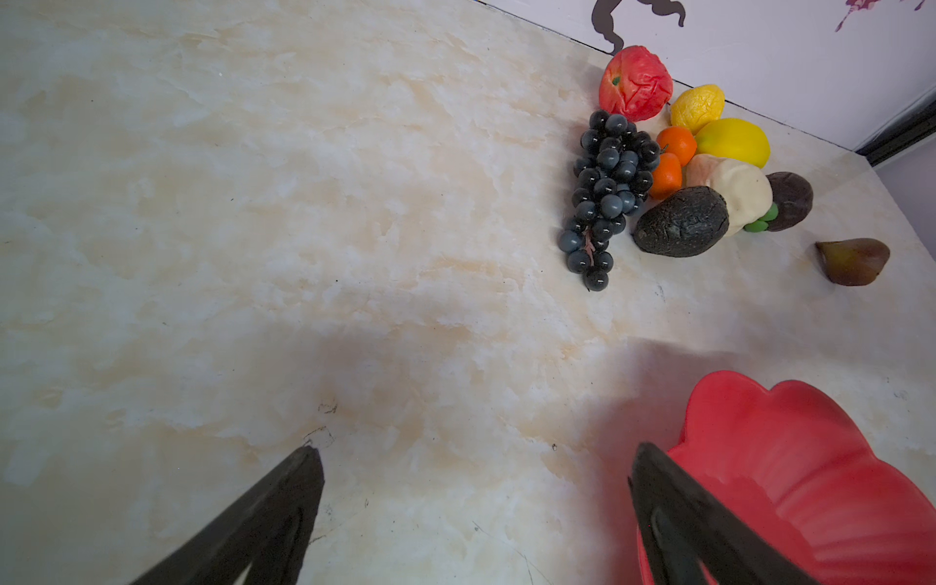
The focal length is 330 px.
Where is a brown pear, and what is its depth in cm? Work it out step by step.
Pixel: (852, 260)
Edges: (851, 239), (856, 285)
Apparent size = sqrt((856 - 851)**2 + (285 - 239)**2) = 46 px
True size ~ 5.0 cm
Distance = focal length * true size / apparent size = 330 * 5.0 / 46 = 35.9 cm
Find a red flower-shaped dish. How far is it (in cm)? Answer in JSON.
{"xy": [811, 456], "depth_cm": 23.6}
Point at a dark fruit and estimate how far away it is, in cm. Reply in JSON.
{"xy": [790, 200], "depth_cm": 34.2}
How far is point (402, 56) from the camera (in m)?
0.326
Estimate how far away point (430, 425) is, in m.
0.197
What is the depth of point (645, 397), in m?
0.249
